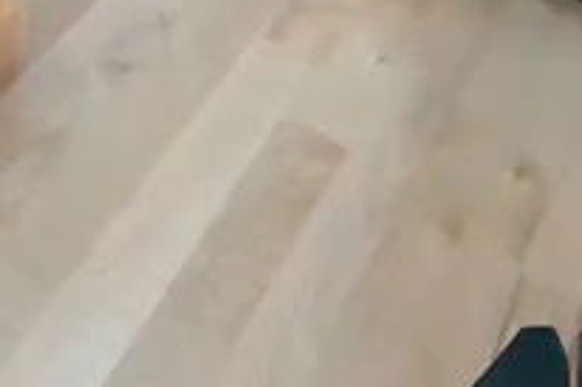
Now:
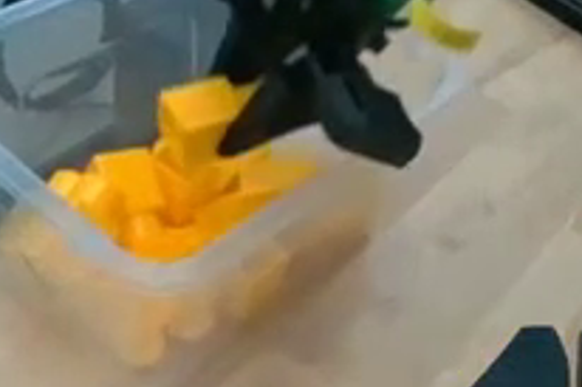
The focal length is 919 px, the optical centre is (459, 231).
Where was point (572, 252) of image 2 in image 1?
[267, 65]
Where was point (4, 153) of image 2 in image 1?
out of view
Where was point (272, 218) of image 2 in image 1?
out of view
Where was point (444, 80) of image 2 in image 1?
out of view
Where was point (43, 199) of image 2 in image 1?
out of view
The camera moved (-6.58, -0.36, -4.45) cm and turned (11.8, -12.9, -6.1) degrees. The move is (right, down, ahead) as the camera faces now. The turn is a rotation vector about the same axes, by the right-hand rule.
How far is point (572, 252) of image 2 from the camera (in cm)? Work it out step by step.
In image 1: (267, 65)
Lens distortion: small
Corrected for the turn = (267, 65) rotated by (-11.8, 12.9, 6.1) degrees = (486, 250)
Parallax in x = 486 - 572 = -86 px
Pixels from centre = 486 - 459 = 27 px
Depth = (focal length × move right - pixels from centre × move ahead) / parallax = (919 × (-6.58) - 27 × (-4.45)) / (-86) = (-6047.02 - (-120.15)) / (-86) = -5926.87 / (-86) = 68.9 cm
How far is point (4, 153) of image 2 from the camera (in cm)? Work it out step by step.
In image 1: out of view, so can't triangulate
Depth by eye ≈ 41.4 cm
